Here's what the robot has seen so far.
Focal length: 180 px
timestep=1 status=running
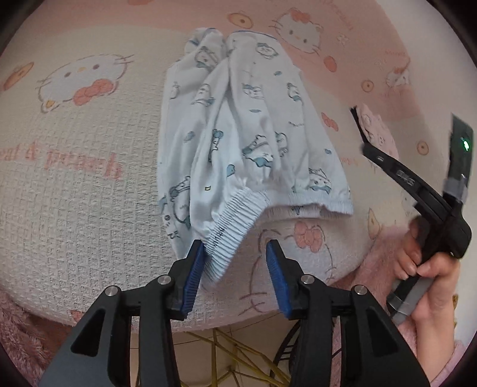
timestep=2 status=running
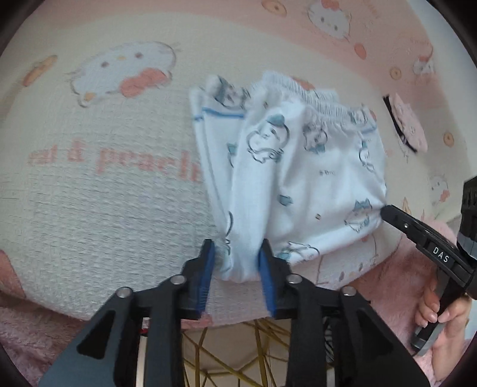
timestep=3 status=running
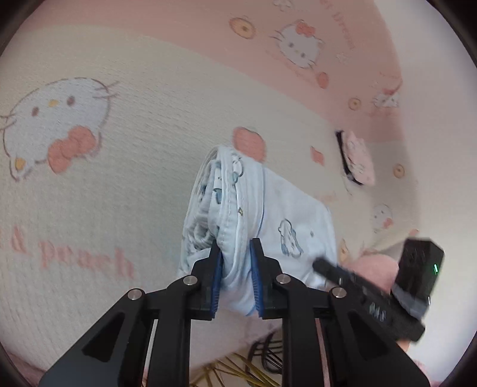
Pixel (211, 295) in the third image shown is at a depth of 7.4 cm.
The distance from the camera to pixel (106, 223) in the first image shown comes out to 12.5 cm.
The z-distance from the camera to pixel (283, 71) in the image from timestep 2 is 23.2 cm.
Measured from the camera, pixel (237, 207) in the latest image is 11.8 cm away.
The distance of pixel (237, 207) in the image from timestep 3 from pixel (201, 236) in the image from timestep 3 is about 3.5 cm.
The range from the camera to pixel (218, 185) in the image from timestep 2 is 15.1 cm.
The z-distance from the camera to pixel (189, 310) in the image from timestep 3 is 6.6 cm.
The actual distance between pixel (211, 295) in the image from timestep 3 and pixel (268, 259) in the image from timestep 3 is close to 3.9 cm.
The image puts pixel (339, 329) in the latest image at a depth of 4.9 cm.
